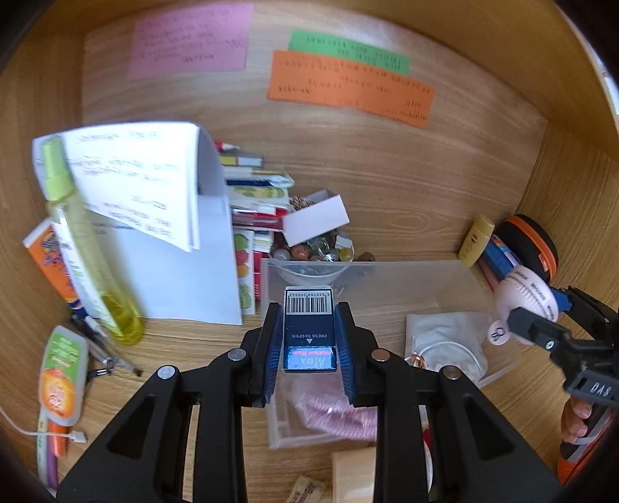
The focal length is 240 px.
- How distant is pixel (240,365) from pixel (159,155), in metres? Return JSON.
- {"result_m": 0.099}
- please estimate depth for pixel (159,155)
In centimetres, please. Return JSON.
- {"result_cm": 9.0}
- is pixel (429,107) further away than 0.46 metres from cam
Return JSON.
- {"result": false}
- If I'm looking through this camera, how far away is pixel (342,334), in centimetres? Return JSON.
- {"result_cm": 9.2}
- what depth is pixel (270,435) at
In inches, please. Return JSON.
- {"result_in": 4.1}
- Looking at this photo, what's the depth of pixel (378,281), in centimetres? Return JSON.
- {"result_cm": 26.3}
